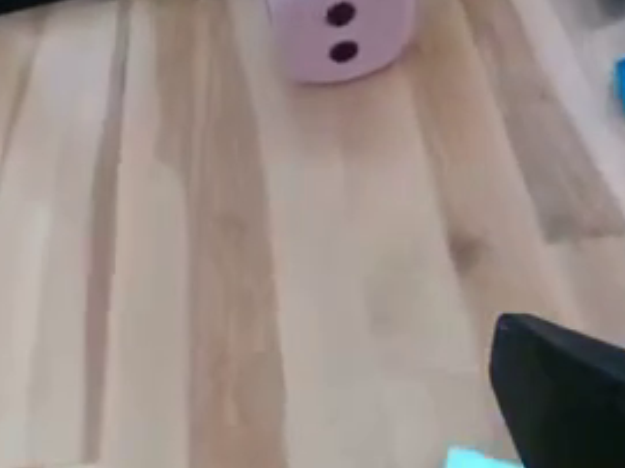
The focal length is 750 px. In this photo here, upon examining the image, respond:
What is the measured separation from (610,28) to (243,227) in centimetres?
23.9

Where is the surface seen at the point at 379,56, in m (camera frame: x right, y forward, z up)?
(0.037, 0.457, 0.105)

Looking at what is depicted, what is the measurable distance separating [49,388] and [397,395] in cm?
17.1

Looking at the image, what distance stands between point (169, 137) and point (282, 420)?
0.199m

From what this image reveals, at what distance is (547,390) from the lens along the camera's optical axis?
103 mm

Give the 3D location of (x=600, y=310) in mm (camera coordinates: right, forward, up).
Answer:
(124, 366, -33)

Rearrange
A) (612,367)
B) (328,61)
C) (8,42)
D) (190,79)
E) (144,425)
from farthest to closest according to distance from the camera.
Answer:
(8,42)
(190,79)
(328,61)
(144,425)
(612,367)

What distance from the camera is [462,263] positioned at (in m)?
0.387

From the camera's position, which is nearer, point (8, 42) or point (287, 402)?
point (287, 402)

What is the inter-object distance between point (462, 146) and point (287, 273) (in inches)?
4.72

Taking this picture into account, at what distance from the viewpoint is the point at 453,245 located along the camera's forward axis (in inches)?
15.53

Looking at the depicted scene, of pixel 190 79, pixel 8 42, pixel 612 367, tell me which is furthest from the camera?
pixel 8 42

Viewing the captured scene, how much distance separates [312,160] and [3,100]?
0.772 ft

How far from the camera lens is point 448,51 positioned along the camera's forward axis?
18.59 inches

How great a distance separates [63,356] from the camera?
38.0cm

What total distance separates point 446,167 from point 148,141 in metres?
0.177

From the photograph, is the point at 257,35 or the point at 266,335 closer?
the point at 266,335

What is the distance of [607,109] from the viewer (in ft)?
1.418

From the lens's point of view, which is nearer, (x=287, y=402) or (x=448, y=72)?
(x=287, y=402)

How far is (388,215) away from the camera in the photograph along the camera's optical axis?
0.409 m

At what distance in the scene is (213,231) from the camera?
0.416 m

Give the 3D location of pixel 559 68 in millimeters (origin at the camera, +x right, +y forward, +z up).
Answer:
(134, 453, 93)

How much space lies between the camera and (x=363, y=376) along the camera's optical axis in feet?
1.174
